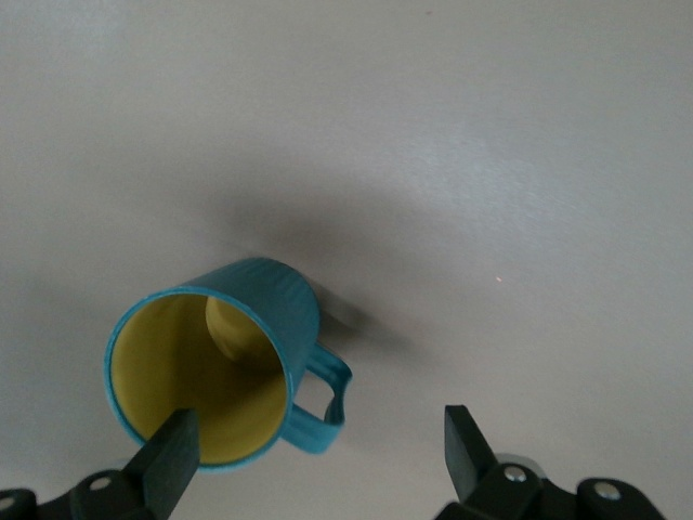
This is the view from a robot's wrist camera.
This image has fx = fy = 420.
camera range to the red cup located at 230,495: no red cup visible
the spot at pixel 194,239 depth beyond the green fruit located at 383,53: not visible
